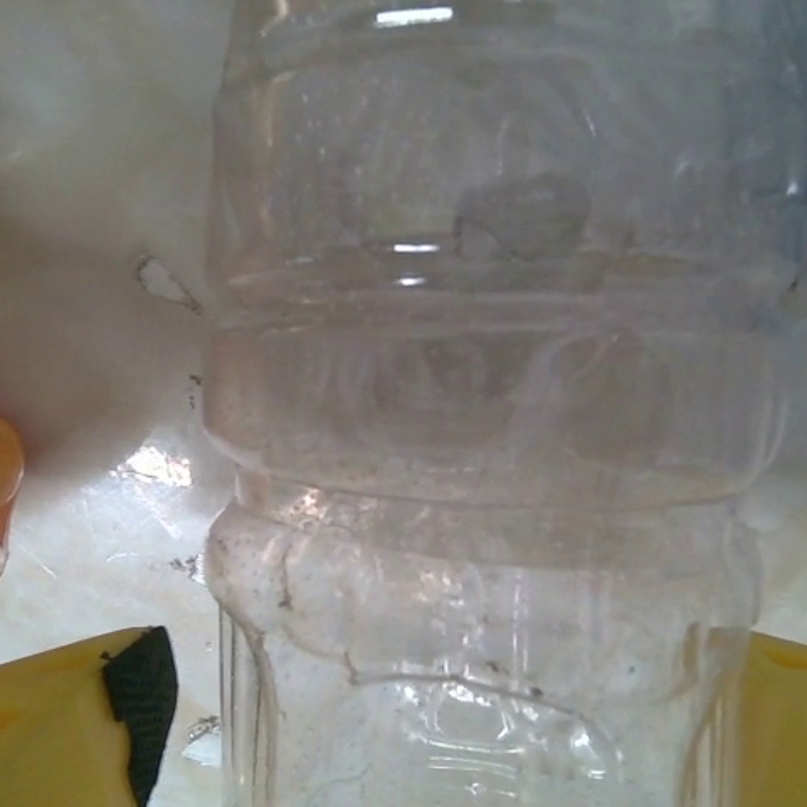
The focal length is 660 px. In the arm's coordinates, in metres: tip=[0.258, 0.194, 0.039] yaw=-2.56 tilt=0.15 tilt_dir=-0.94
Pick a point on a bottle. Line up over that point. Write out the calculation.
Bottle: at (491, 387)
Where the gripper would land: (431, 653)
Offset right in the image ≈ 0.009 m
Offset up in the image ≈ 0.035 m
Image right, in the arm's axes = (cos(yaw), sin(yaw)) = (cos(-2.56), sin(-2.56)) = (-0.836, -0.549)
Image up, in the arm's axes = (-sin(yaw), cos(yaw)) = (0.549, -0.836)
Move = offset right × image right + offset up × image up = 0.009 × (-0.836, -0.549) + 0.035 × (0.549, -0.836) = (0.012, -0.034) m
Target = tip + move = (0.258, 0.194) + (0.012, -0.034) = (0.270, 0.160) m
Length of the move = √(0.012² + (-0.034)²) = 0.036 m
Already lined up (within 0.02 m)? 0.036 ≥ 0.02, so no
